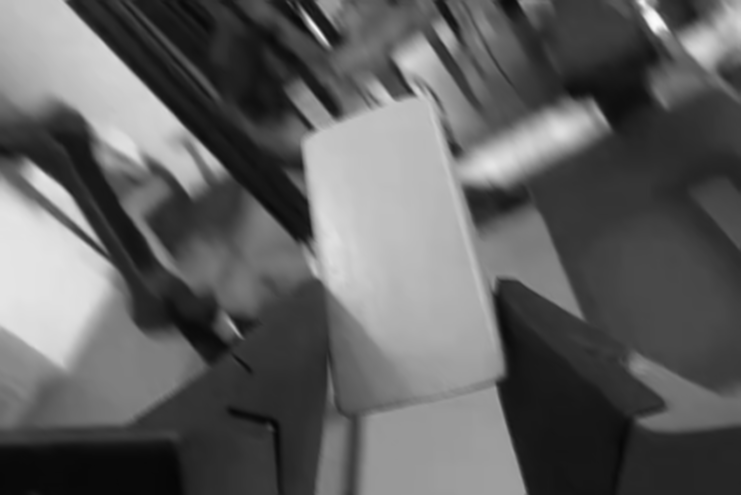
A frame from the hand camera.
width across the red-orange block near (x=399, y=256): 1 inch
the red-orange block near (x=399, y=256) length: 2 inches
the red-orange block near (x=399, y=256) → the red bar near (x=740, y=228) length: 17 inches
